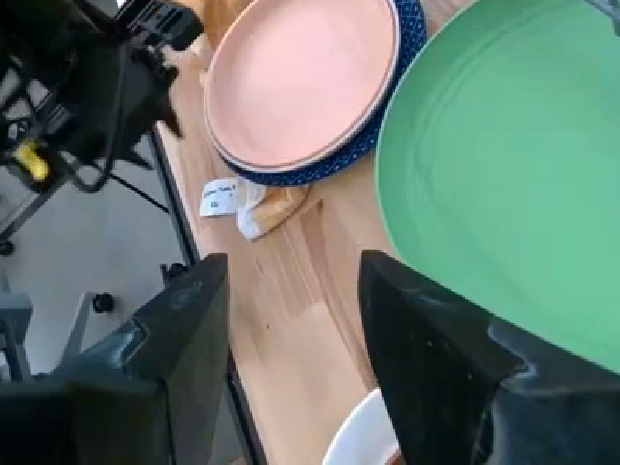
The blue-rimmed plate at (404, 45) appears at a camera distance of 15.1 inches.
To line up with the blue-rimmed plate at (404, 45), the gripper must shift right.
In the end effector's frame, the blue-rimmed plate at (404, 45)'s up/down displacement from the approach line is 0.8 inches up.
